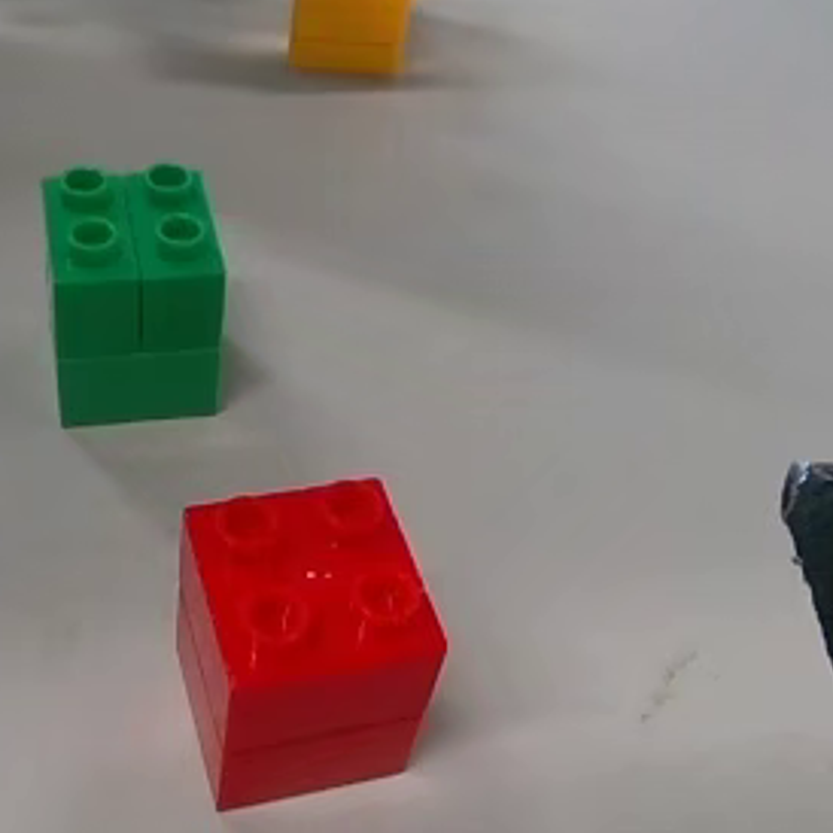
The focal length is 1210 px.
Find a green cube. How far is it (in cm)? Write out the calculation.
Pixel: (186, 275)
Opposite edges: (169, 164), (187, 349)
Apparent size = √((187 − 169)² + (349 − 164)²) = 186 px
True size ≈ 3.5 cm
Distance = focal length × true size ÷ apparent size = 1210 × 3.5 ÷ 186 = 22.8 cm
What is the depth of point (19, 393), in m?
0.235
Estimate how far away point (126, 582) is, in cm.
20.5
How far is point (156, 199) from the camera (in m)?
0.220
